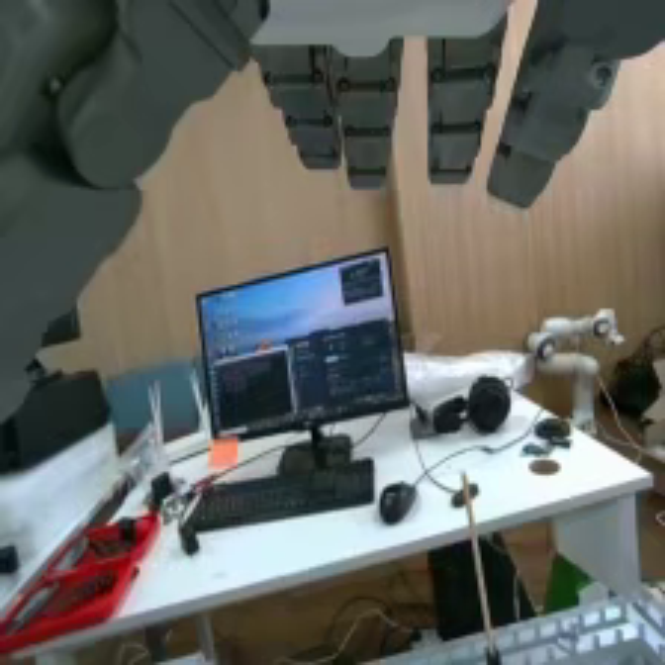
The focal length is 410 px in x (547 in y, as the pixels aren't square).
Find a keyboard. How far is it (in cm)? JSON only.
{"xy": [277, 497], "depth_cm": 94.2}
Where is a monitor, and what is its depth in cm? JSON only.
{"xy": [313, 348], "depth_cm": 108.4}
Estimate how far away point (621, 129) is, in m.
2.724
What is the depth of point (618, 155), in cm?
273.9
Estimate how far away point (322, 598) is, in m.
1.763
